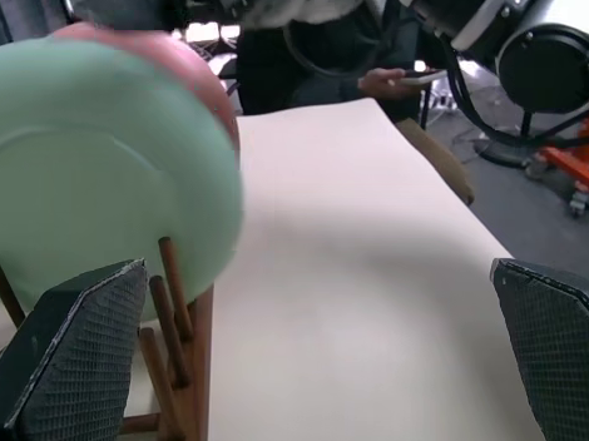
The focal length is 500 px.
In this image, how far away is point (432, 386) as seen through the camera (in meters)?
0.299

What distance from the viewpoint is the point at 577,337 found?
0.247 feet

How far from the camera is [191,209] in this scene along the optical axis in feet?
0.924

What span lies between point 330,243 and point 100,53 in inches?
10.19

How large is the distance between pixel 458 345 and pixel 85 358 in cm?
29.8

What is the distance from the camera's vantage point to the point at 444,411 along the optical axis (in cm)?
28.2

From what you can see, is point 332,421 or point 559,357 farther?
point 332,421

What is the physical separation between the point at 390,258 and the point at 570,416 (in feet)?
1.116

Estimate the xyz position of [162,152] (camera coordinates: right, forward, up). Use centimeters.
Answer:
(-7.0, 25.7, 3.6)

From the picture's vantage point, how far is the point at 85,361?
0.071 metres

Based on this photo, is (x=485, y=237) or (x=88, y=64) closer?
(x=88, y=64)

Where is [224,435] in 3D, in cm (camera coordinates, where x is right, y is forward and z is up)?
(-4.0, 27.6, -12.4)

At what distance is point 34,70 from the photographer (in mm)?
230

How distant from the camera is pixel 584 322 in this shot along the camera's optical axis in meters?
0.073

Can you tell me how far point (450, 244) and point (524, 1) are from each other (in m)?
0.193

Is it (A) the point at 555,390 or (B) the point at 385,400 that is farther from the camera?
(B) the point at 385,400

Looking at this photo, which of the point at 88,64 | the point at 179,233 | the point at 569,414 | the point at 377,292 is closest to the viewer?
the point at 569,414

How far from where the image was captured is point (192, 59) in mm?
320

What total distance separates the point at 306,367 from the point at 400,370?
59 millimetres

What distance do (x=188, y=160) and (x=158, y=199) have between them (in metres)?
0.028

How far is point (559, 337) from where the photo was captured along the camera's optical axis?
80 mm

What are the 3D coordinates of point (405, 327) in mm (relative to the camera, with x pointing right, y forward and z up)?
(77, 344, -75)

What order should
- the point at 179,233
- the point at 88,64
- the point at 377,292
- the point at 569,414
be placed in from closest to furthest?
the point at 569,414 < the point at 88,64 < the point at 179,233 < the point at 377,292
